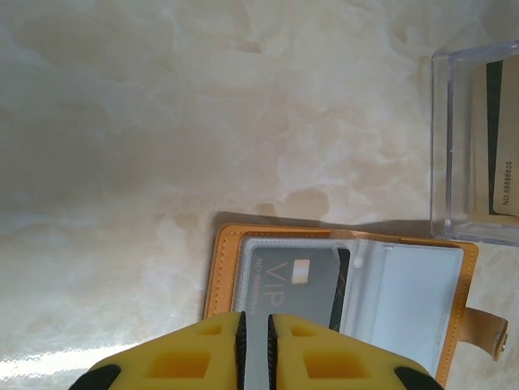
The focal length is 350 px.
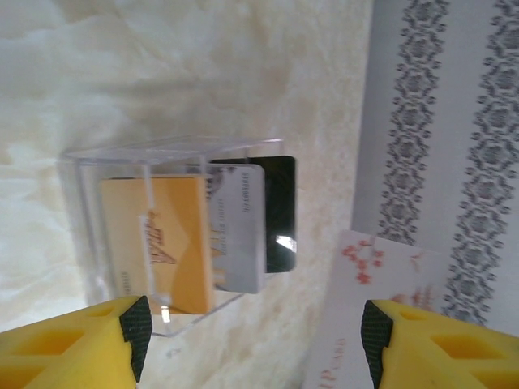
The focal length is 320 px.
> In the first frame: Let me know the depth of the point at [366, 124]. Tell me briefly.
The depth is 17.9 centimetres.
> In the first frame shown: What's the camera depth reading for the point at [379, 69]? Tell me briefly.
Estimated at 17.9 centimetres.
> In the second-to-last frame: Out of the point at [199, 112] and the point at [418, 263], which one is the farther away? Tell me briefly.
the point at [418, 263]
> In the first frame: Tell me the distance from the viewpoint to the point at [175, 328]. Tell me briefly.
It's about 14.6 centimetres away.
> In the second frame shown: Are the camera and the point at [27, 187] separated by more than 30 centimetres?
no
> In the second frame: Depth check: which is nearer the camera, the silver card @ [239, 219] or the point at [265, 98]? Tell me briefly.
The silver card @ [239, 219] sits closer.
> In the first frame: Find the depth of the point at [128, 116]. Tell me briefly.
The depth is 12.8 centimetres.
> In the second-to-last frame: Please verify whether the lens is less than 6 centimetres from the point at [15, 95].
no
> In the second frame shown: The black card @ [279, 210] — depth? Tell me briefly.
Depth: 22.0 centimetres.
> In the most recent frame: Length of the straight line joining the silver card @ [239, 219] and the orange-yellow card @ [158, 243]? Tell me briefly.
5.0 centimetres or so.
